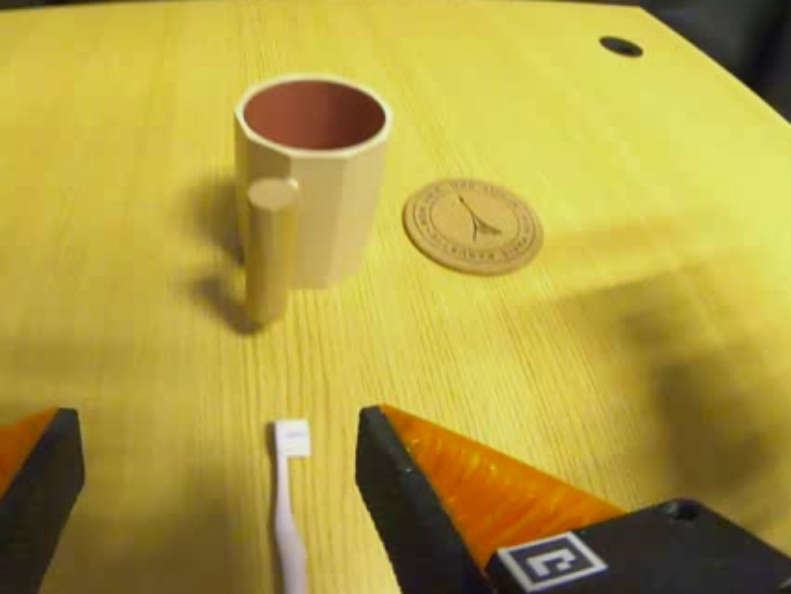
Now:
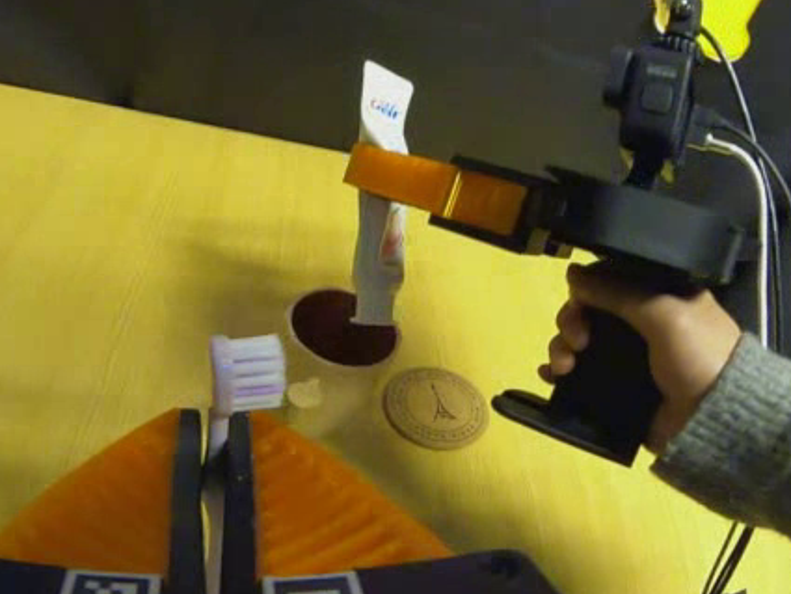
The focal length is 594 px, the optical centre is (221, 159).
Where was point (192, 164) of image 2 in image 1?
[141, 39]
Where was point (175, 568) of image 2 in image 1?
on the gripper
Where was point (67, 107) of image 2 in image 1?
[3, 21]
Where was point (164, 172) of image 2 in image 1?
[112, 52]
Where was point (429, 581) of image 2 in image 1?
on the gripper
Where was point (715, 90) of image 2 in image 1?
out of view
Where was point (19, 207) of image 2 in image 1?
out of view
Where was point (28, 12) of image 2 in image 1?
out of view
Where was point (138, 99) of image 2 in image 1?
out of view
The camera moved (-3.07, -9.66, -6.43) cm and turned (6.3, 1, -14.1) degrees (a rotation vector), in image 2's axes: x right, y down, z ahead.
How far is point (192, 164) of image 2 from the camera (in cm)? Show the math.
In image 1: (141, 39)
Lens distortion: too large to triangulate
Depth: about 66.6 cm
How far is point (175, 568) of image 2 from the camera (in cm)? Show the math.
In image 1: it moves with the camera, so can't triangulate
Depth: about 7.3 cm
